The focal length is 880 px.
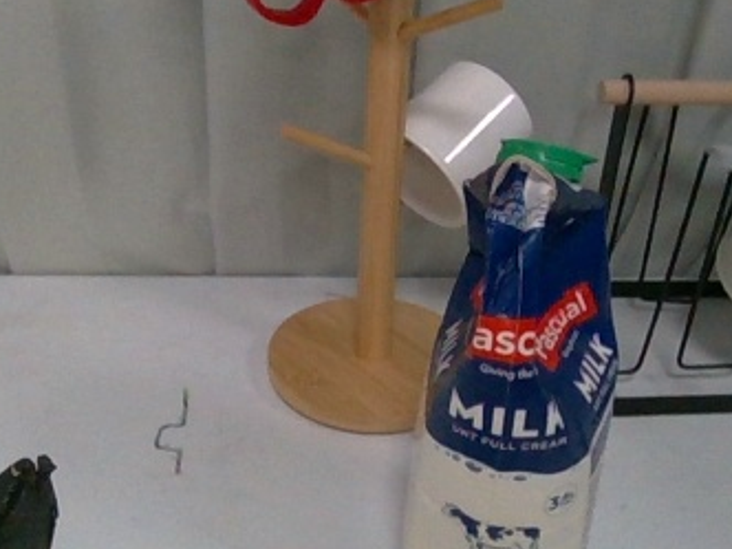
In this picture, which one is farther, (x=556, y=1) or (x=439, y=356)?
(x=556, y=1)

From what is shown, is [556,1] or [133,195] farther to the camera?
[133,195]

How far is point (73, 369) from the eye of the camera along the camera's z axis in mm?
526

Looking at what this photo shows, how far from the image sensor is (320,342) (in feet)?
1.763

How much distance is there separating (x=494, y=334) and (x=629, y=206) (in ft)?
1.049

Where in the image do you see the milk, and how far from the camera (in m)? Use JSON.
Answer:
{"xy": [512, 400], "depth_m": 0.302}

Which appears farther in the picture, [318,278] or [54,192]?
[318,278]

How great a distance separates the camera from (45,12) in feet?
1.596

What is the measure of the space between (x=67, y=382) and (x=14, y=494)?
0.451 metres

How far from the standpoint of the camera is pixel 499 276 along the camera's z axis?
0.294 m

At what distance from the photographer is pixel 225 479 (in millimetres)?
455

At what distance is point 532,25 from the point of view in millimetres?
515

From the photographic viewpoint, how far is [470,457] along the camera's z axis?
1.051 ft

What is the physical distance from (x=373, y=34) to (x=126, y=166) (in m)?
0.209

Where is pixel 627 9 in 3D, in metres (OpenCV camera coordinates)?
(0.153, -0.156, 0.527)

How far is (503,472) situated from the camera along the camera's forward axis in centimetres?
32.0

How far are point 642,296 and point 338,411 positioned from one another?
0.829 ft

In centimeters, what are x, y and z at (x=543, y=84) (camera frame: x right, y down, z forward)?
(10.7, -11.4, 53.9)
